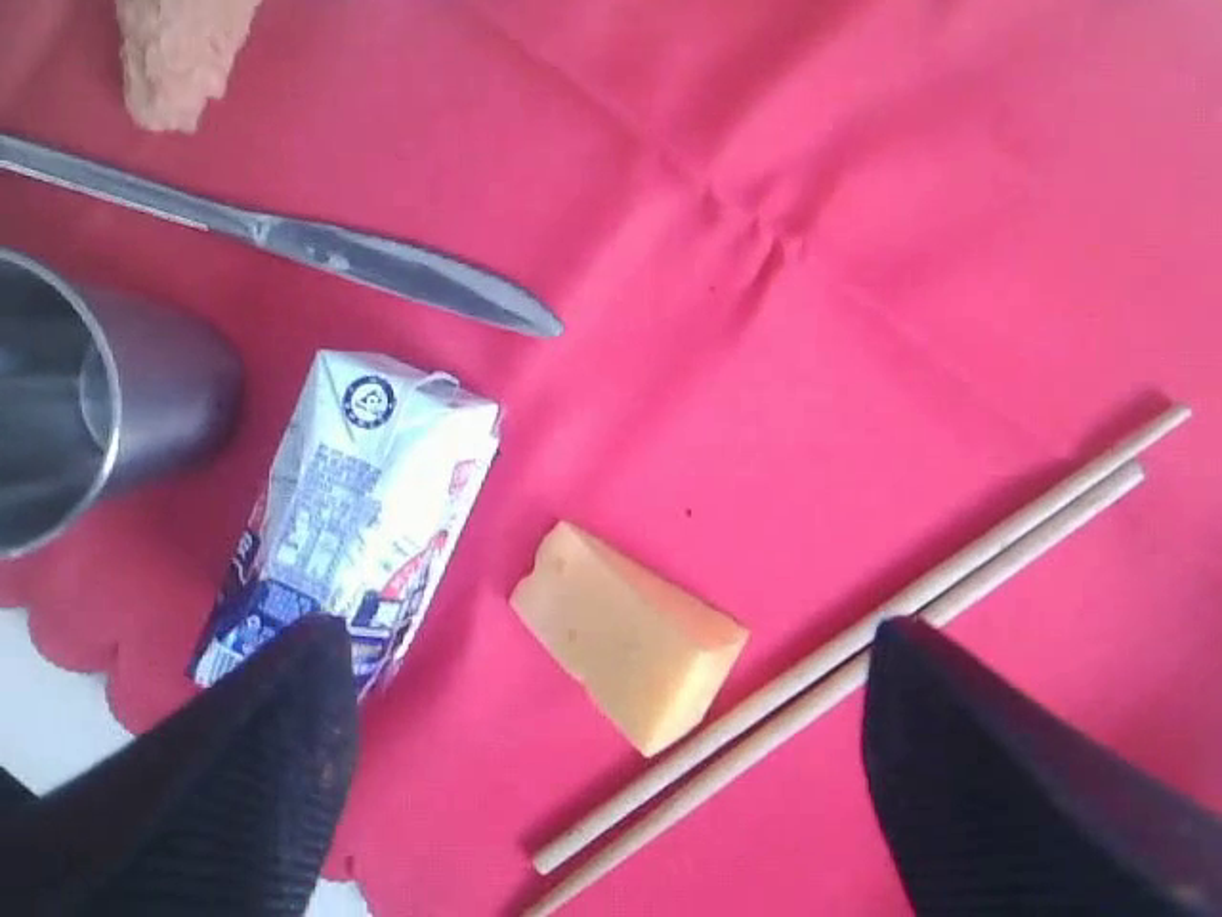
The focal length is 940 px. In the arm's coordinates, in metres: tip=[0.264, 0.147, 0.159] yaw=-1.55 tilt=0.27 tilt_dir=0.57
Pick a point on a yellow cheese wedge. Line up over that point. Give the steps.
Yellow cheese wedge: pixel (646, 648)
Going straight down, the gripper lands at: (682, 462)
Error right in the image ≈ -0.006 m
Error up in the image ≈ -0.046 m
Image right, in the arm's axes = (cos(yaw), sin(yaw)) = (cos(-1.55), sin(-1.55)) = (0.021, -1.000)
Image up, in the arm's axes = (-sin(yaw), cos(yaw)) = (1.000, 0.021)
Move = error right × image right + error up × image up = -0.006 × (0.021, -1.000) + (-0.046) × (1.000, 0.021) = (-0.046, 0.005) m
New position = tip + move = (0.264, 0.147) + (-0.046, 0.005) = (0.218, 0.152) m
Distance to move = √((-0.046)² + 0.005²) = 0.046 m
Lined up before moving (within 0.02 m)? 0.046 ≥ 0.02, so no
